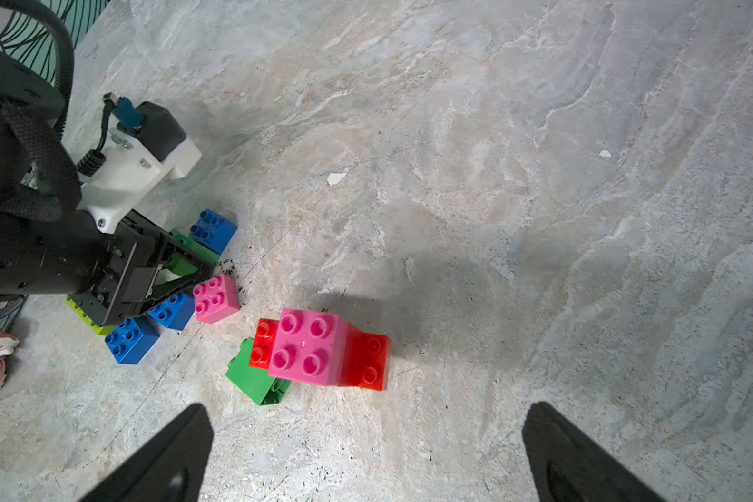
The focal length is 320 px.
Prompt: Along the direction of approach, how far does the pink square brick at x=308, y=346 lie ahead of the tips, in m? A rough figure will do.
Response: To be level with the pink square brick at x=308, y=346, the gripper must still advance 0.06 meters.

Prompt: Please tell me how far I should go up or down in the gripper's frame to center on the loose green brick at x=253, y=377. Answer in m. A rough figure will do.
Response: In gripper coordinates, the vertical correction needed to align with the loose green brick at x=253, y=377 is 0.11 meters down.

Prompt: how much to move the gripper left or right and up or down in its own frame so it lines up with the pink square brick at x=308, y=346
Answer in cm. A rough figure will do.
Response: The sideways and vertical offset from the gripper's axis to the pink square brick at x=308, y=346 is 3 centimeters left and 3 centimeters down.

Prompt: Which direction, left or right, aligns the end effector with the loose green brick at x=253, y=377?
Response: Aligning the TCP with the loose green brick at x=253, y=377 requires a shift to the left.

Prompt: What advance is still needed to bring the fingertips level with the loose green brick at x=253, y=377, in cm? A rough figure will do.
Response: The forward distance from the fingertips along the tool axis to the loose green brick at x=253, y=377 is 11 centimeters.

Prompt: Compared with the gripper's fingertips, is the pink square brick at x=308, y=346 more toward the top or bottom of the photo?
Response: The pink square brick at x=308, y=346 is nearer the top of the photo than the gripper's fingertips.

